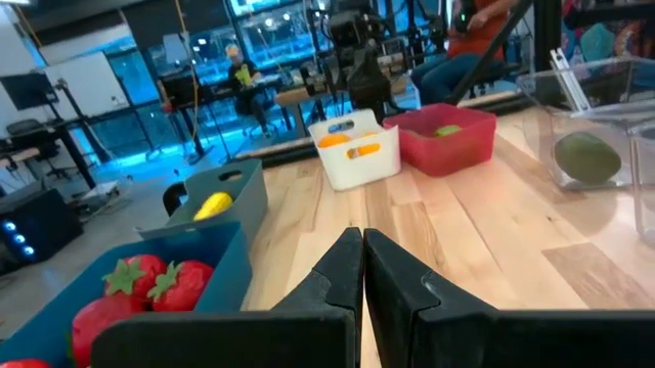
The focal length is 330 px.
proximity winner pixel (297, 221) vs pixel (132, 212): pixel (297, 221)
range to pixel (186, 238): 40.4 centimeters
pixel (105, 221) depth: 342.3 centimeters
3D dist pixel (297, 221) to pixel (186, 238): 16.0 centimeters
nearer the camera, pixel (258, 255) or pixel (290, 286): pixel (290, 286)
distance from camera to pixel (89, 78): 401.6 centimeters
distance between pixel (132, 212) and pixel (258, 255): 365.1 centimeters
